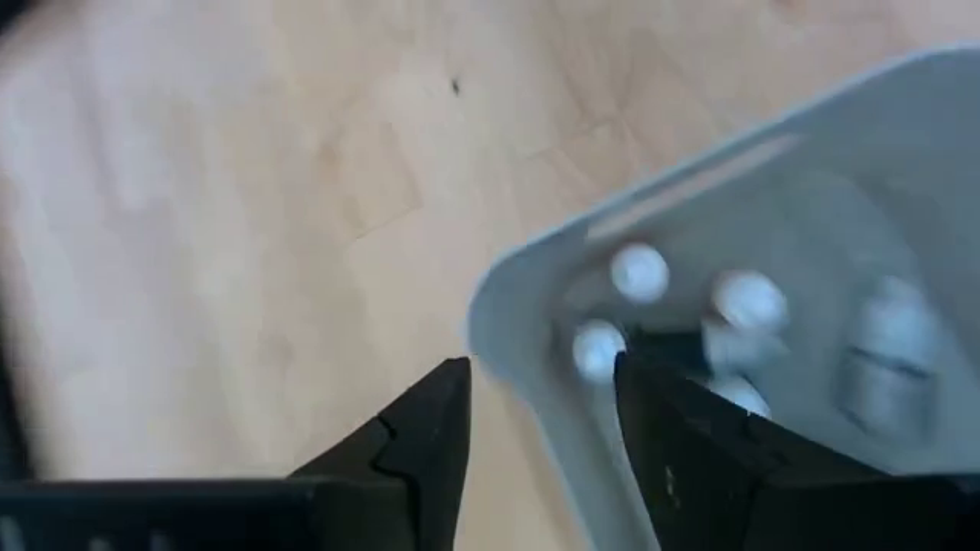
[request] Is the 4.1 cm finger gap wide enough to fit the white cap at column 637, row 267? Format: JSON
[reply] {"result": true}
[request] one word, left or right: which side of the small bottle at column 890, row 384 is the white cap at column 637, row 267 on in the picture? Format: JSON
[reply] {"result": "left"}
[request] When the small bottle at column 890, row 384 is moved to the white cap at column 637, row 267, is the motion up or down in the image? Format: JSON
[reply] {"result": "up"}
